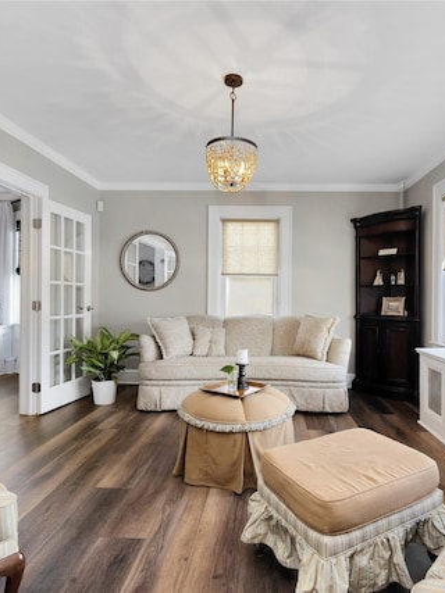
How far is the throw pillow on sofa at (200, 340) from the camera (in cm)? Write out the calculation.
Endpoints: (202, 325), (202, 356)
Actual size ≈ 36.3 cm
Size in pixels = 356 − 325 = 31 px
Focal length ≈ 350 px
Distance = focal length × actual size ÷ size in pixels = 350 × 36.3 ÷ 31 = 409.8 cm
